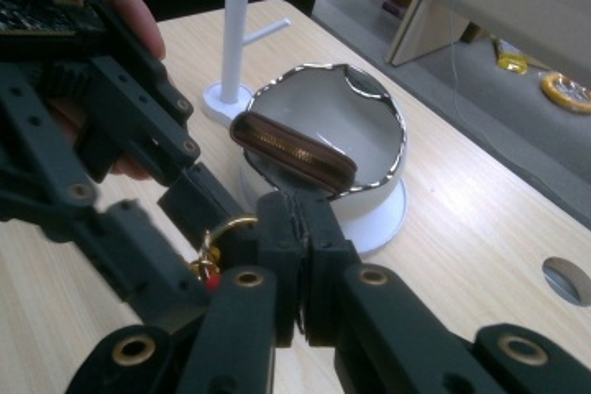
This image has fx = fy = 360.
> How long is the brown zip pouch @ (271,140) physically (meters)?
About 0.092 meters.
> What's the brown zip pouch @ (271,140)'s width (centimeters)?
About 2.3 centimeters.
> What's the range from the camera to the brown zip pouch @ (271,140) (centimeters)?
About 23.5 centimeters.
